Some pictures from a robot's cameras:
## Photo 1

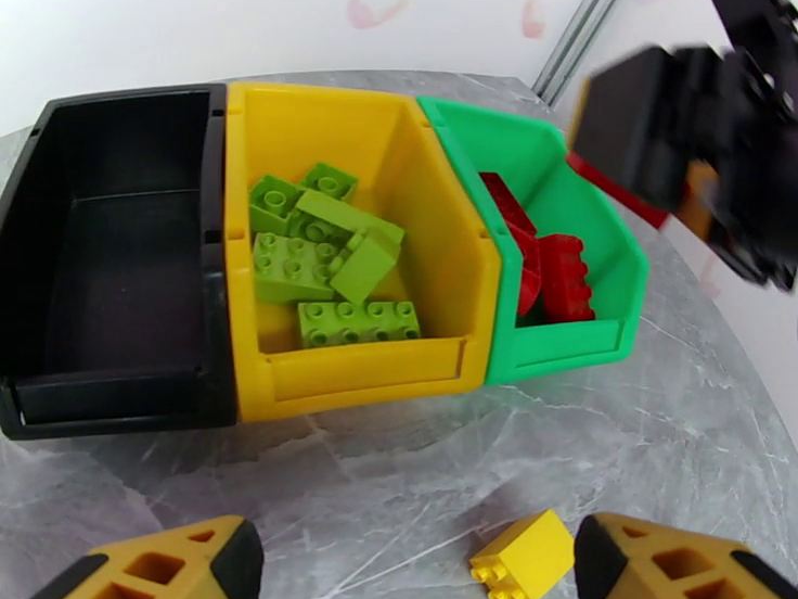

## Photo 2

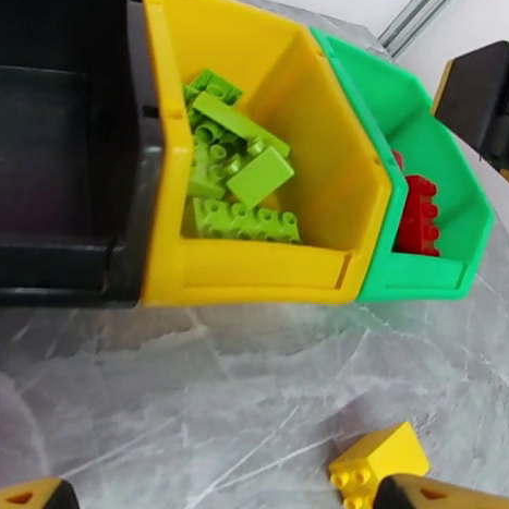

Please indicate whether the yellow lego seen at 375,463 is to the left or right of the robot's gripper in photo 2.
right
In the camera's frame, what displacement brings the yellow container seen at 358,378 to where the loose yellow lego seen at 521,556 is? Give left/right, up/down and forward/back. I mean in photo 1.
7.3cm right / 8.2cm down / 1.5cm back
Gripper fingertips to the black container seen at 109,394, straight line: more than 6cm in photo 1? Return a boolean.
true
